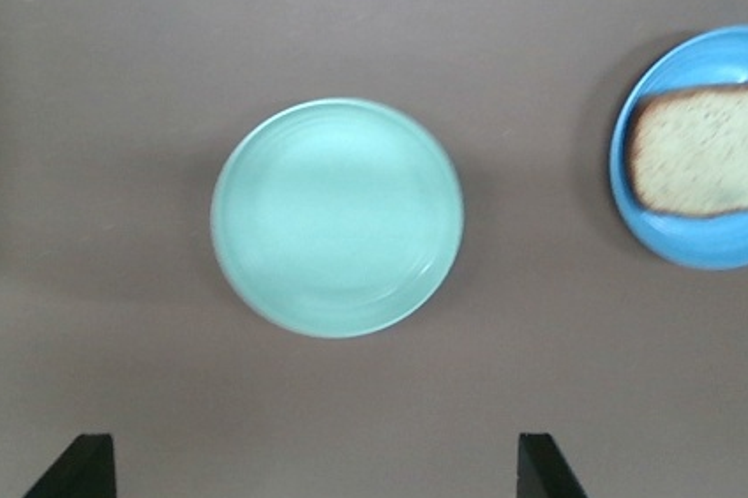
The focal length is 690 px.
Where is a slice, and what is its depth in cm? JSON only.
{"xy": [711, 150], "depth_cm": 55.3}
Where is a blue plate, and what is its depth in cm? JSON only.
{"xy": [734, 53], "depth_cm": 55.2}
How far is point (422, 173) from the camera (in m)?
0.560
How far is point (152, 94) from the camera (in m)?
0.547
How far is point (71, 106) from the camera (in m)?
0.546
